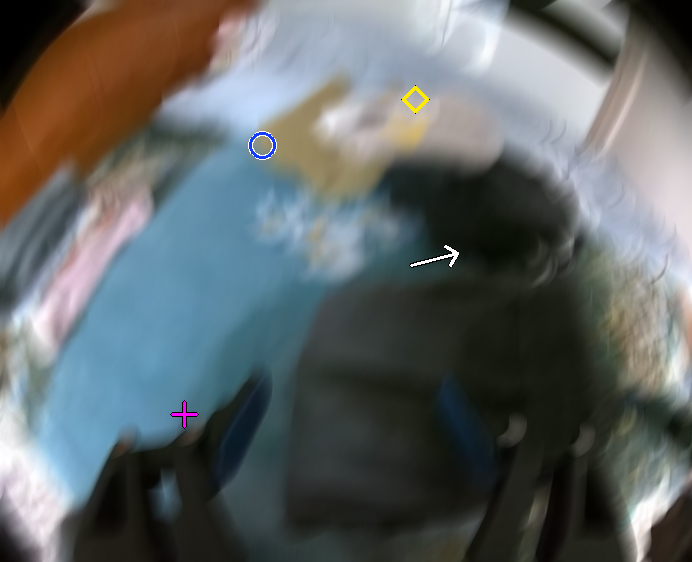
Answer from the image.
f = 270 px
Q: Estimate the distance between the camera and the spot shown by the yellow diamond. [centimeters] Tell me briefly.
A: Depth: 30.7cm.
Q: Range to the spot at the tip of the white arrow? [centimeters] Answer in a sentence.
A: The camera is 32.2cm from the spot at the tip of the white arrow.
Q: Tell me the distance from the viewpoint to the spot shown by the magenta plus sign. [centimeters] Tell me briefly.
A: About 20.9cm.
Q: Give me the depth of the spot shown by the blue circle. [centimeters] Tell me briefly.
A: About 32.3cm from the camera.
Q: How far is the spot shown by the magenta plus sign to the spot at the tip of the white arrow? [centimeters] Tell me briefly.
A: Somewhere around 36.8cm.
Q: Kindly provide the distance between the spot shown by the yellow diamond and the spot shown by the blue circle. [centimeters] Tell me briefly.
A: That's roughly 24.1cm.
